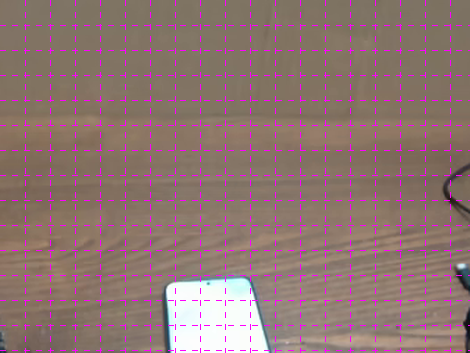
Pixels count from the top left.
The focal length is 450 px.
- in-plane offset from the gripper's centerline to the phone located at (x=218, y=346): Right 0.0 inches, down 8.0 inches
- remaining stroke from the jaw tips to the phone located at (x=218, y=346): 6.7 inches
